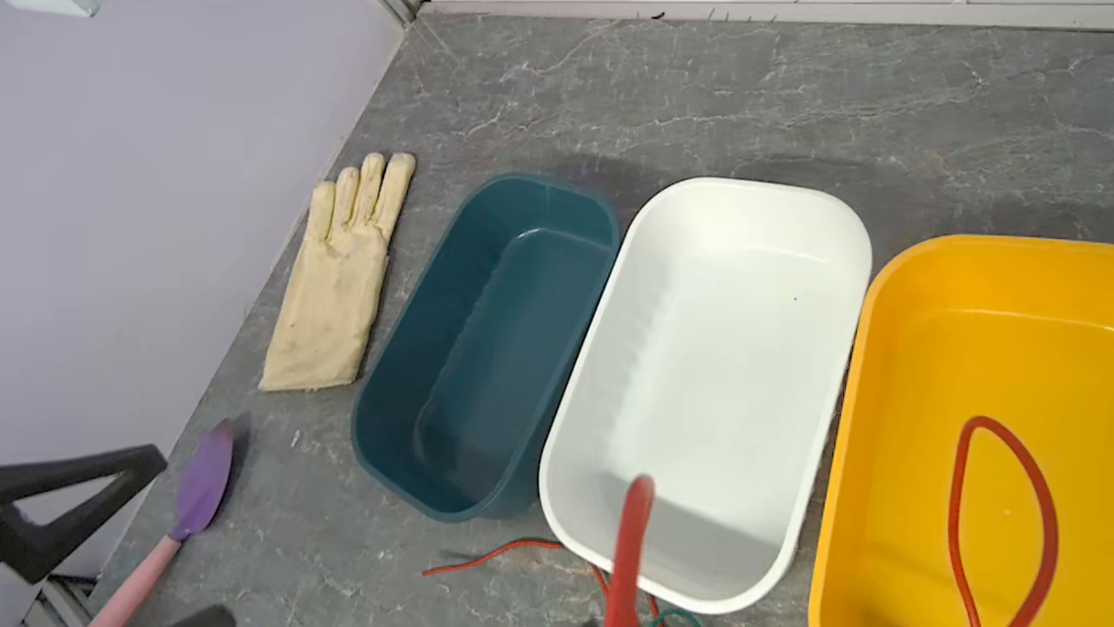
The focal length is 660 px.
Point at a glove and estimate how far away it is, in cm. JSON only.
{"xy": [329, 305], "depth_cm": 66.4}
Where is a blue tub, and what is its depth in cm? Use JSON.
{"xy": [467, 379], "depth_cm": 55.5}
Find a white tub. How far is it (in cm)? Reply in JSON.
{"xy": [710, 363], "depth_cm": 46.8}
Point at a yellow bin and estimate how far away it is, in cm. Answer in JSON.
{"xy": [1084, 342], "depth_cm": 37.2}
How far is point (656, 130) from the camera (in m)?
0.580
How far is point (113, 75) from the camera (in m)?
0.640
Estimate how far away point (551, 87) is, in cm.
66.5
